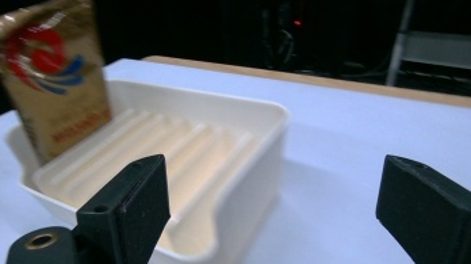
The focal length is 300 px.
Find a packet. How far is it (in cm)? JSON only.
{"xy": [56, 80], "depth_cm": 24.4}
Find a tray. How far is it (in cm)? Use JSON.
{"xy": [245, 167], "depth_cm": 18.9}
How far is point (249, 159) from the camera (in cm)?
19.5
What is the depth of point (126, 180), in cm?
7.8
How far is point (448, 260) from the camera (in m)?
0.070
